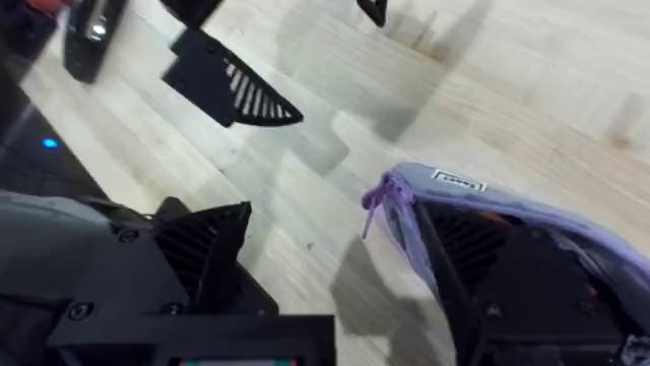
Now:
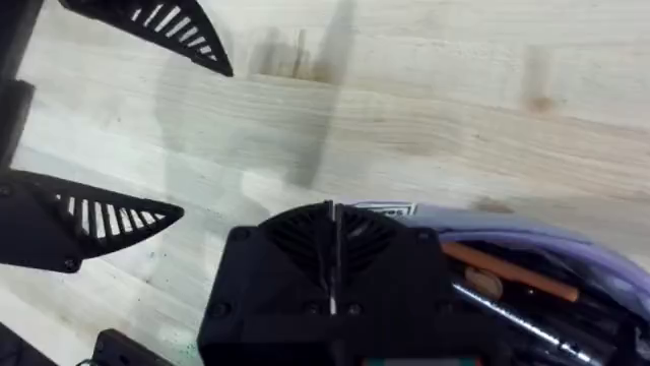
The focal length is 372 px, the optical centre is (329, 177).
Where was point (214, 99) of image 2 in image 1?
[335, 42]
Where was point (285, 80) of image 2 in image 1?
[404, 49]
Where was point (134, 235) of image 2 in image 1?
[265, 120]
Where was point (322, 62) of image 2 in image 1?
[443, 44]
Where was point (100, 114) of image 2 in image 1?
[226, 20]
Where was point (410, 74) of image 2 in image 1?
[517, 80]
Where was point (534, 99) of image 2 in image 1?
[617, 137]
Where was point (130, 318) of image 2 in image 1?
[196, 196]
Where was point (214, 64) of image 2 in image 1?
[372, 10]
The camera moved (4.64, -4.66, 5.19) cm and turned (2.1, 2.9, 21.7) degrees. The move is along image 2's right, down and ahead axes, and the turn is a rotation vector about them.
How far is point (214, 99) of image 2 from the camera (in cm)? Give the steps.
In image 1: (335, 42)
Lens distortion: small
Without the rotation = (335, 42) rotated by (-2.1, -2.9, -21.7) degrees = (269, 67)
Shift in x = 269 - 214 = 55 px
Pixels from centre = 269 - 329 = -60 px
Depth = (focal length · move right - pixels from centre · move ahead) / shift = (372 · 4.64 - (-60) · 5.19) / 55 = (1726.08 - (-311.4)) / 55 = 2037.48 / 55 = 37.0 cm
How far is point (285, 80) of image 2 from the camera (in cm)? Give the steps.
In image 1: (404, 49)
Lens distortion: small
Without the rotation = (404, 49) rotated by (-2.1, -2.9, -21.7) degrees = (335, 50)
Shift in x = 335 - 285 = 50 px
Pixels from centre = 335 - 329 = 6 px
Depth = (focal length · move right - pixels from centre · move ahead) / shift = (372 · 4.64 - 6 · 5.19) / 50 = (1726.08 - 31.14) / 50 = 1694.94 / 50 = 33.9 cm
